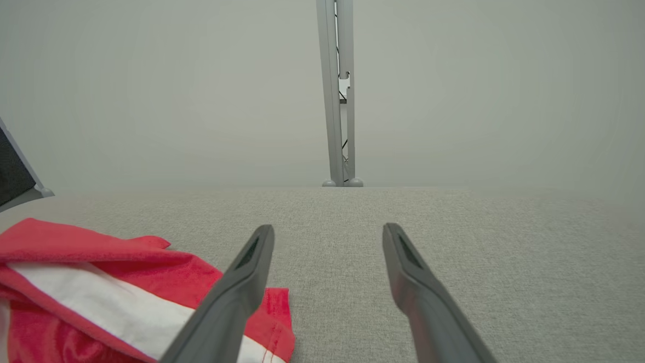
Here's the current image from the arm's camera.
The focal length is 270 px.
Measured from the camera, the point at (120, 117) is 29.4 inches away.
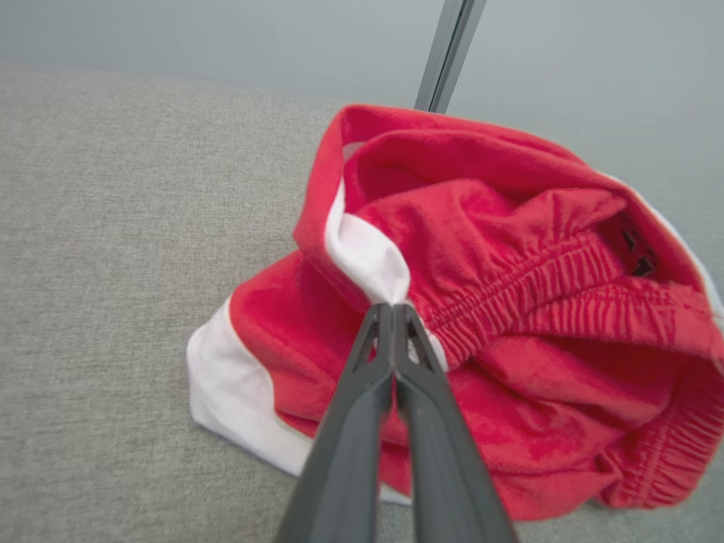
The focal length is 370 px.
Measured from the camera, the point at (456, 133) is 4.5 inches away.
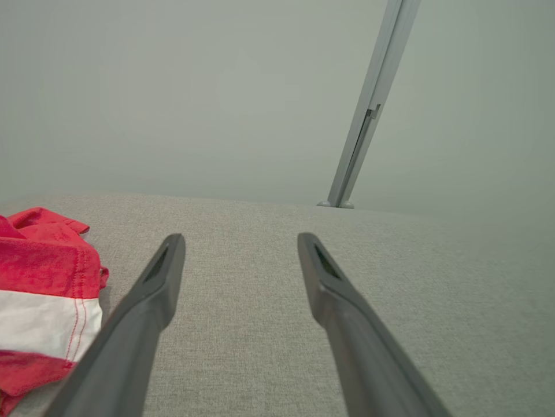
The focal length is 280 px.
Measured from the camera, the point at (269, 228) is 15.3 inches away.
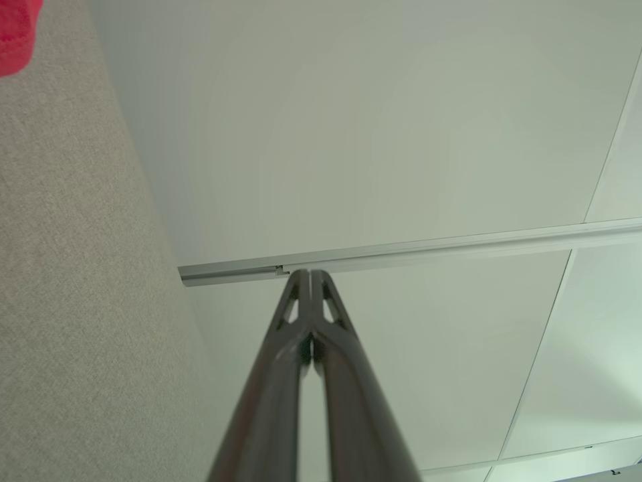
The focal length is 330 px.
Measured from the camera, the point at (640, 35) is 24.5 inches away.
